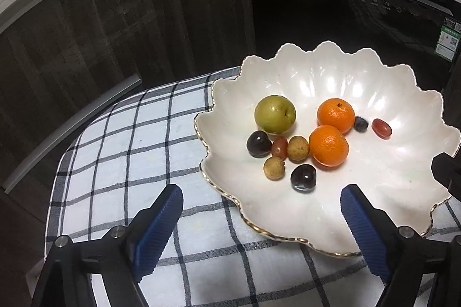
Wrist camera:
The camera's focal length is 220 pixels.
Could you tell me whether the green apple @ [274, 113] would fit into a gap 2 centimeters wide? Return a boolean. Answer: false
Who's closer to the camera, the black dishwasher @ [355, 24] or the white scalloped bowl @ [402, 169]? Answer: white scalloped bowl
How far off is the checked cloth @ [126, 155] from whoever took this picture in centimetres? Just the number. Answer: 27.4
